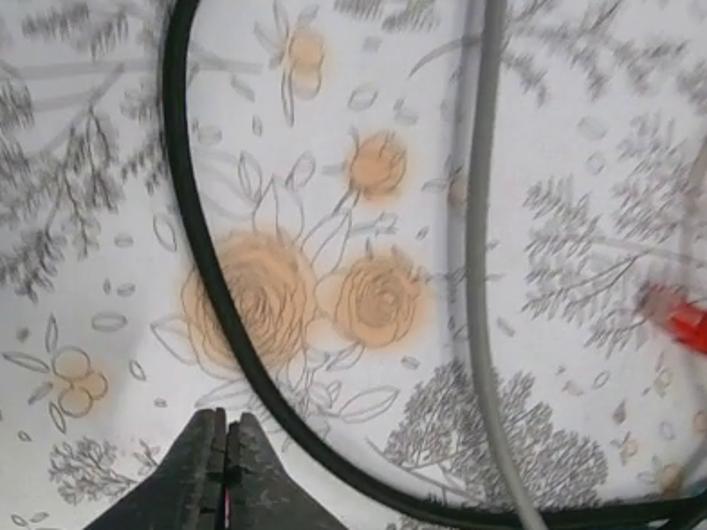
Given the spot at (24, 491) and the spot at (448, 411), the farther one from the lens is the spot at (448, 411).
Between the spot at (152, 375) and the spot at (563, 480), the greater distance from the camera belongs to the spot at (563, 480).
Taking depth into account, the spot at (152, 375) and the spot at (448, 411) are 9.6 centimeters apart.
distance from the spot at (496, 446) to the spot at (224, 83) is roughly 13.9 centimeters
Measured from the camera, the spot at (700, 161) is 29.9 centimeters away.
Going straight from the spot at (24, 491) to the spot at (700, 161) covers 25.3 centimeters.
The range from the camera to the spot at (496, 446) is 25.1 centimeters.
